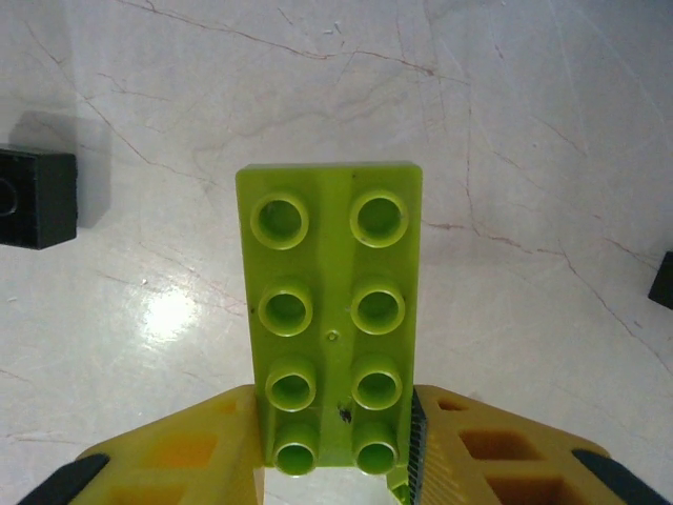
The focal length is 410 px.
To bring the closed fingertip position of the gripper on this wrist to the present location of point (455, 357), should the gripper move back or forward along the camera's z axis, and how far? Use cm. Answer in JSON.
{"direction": "forward", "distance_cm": 7.3}

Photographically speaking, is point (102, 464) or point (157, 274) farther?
point (157, 274)

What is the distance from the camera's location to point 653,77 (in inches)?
5.41

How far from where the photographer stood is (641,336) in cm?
16.1

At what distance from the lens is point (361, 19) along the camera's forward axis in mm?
137

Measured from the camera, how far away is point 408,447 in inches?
3.28

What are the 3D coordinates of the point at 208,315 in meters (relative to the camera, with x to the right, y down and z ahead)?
(-0.049, 0.025, 0.166)

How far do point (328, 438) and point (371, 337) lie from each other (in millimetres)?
24

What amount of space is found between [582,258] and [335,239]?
124mm

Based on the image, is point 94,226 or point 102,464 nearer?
point 102,464

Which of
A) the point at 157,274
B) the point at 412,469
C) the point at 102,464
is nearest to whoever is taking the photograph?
the point at 102,464

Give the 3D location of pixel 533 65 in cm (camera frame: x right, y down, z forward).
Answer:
(6.8, -6.3, 13.8)

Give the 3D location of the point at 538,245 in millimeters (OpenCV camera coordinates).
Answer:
(77, -3, 153)

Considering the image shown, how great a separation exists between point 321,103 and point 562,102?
83 mm

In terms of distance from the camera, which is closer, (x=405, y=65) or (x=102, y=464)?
(x=102, y=464)

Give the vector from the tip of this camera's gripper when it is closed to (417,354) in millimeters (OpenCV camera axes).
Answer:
(33, 5, 74)

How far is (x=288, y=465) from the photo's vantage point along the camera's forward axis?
0.271 feet

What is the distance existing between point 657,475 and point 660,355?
0.06 meters

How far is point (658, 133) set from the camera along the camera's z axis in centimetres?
14.2

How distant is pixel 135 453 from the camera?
63 mm

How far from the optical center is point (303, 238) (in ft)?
0.23

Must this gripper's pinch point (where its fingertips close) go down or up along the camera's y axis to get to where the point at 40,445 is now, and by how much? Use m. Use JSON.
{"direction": "down", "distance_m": 0.052}

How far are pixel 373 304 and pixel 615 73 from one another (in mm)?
129

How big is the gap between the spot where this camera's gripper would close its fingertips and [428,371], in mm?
85

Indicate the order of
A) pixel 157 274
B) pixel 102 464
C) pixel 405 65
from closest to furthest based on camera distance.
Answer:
pixel 102 464
pixel 405 65
pixel 157 274

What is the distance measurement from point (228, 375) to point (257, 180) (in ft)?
0.41

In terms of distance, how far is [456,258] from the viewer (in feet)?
0.51
